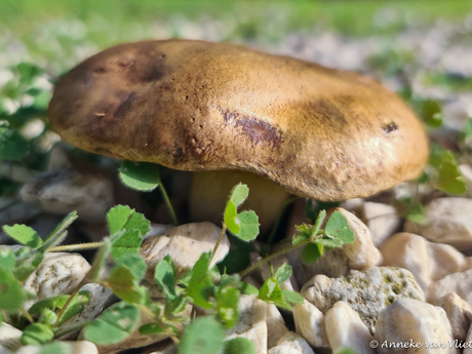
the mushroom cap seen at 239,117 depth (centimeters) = 18
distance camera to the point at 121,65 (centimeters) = 20
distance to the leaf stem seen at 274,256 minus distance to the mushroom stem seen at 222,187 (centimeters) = -3
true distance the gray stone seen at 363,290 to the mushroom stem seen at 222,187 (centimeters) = 6
